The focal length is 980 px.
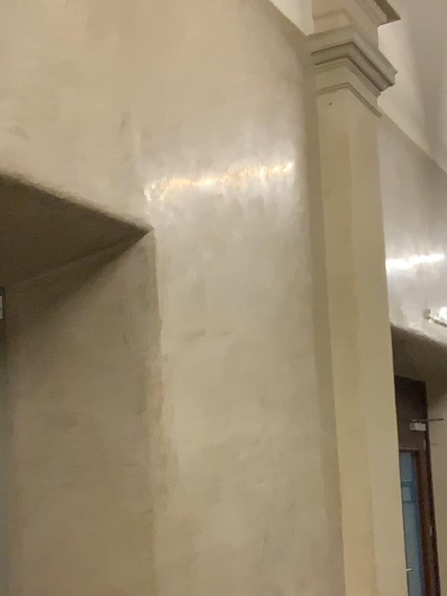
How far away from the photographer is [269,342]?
15.7ft

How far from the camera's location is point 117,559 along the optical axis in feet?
11.9

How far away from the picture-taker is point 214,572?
4.00 metres

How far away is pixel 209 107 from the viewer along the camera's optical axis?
451 cm

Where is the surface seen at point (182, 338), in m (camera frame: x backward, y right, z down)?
(-3.99, -0.17, 0.16)

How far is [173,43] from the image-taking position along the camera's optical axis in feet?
13.9

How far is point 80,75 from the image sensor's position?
11.7 ft

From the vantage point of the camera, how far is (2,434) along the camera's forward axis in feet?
12.5

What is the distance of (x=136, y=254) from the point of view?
380 centimetres

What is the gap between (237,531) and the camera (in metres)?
4.22
